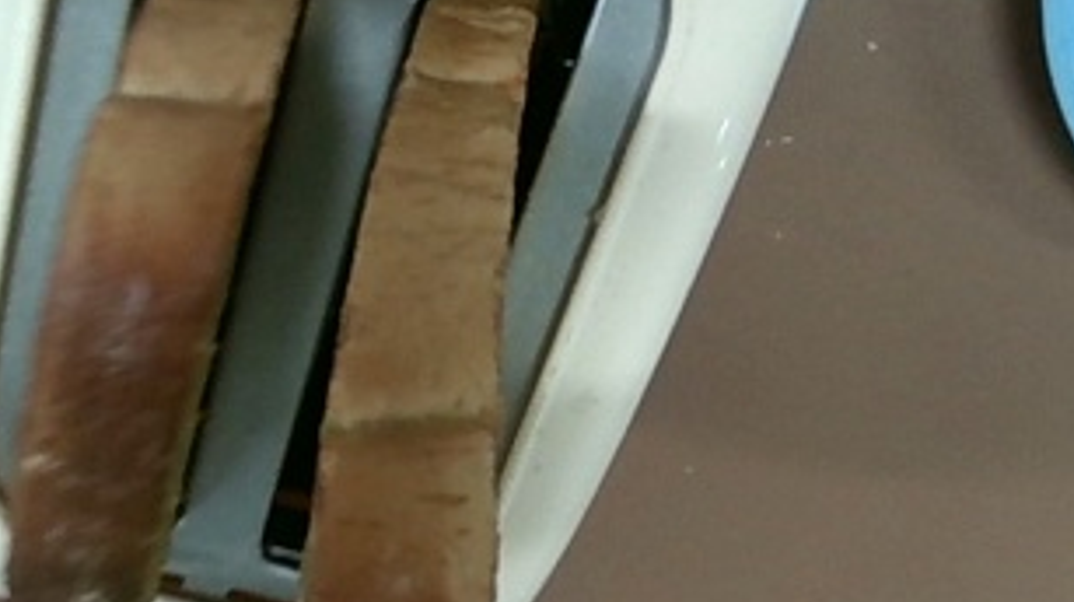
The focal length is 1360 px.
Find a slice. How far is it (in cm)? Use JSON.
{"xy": [166, 173], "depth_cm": 15.8}
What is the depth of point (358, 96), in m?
0.208
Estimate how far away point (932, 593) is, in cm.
44.2
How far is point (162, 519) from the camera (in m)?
0.172
